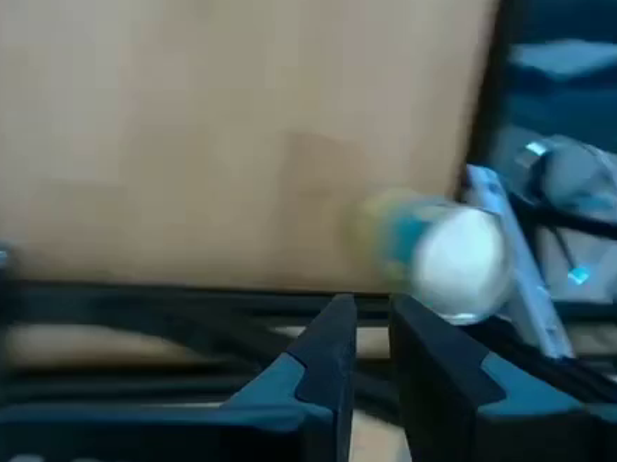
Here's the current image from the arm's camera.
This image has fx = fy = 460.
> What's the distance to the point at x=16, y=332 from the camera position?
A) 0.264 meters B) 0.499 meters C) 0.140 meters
A) 0.264 meters
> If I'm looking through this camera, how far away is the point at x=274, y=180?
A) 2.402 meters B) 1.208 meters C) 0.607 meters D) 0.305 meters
D) 0.305 meters
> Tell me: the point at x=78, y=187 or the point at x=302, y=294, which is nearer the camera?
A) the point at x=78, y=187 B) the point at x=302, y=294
A) the point at x=78, y=187
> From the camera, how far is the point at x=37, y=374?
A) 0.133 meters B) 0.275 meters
B) 0.275 meters
